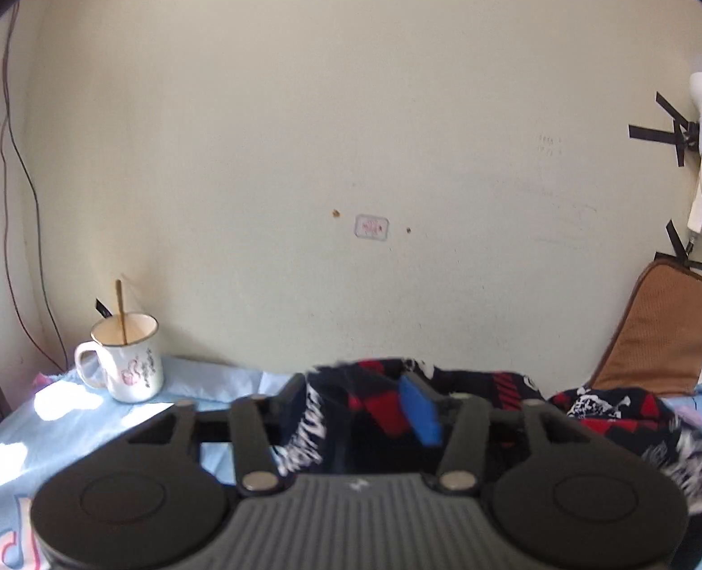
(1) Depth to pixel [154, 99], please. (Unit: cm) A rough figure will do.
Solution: 31 centimetres
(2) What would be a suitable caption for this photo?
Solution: A black gripper in front of a patterned dark cloth and a mug on a blue sheet, against a pale wall.
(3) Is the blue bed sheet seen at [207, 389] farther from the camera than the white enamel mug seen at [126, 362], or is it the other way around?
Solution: the blue bed sheet
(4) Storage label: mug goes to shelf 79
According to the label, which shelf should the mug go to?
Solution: shelf 79
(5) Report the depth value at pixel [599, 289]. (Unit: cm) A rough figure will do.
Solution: 35 centimetres
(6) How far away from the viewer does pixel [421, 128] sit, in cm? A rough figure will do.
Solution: 31 centimetres
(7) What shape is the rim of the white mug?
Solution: The rim of the mug is round.
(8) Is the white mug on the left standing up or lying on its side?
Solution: standing upright
